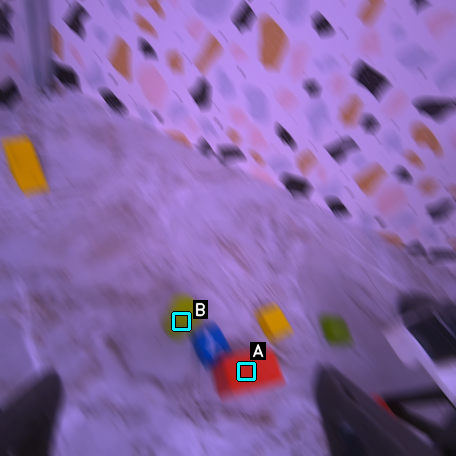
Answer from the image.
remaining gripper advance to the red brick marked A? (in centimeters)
10.5
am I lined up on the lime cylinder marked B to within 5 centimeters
No.
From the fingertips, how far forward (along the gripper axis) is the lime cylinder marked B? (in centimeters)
12.5
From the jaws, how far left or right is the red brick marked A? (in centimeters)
right 5.5
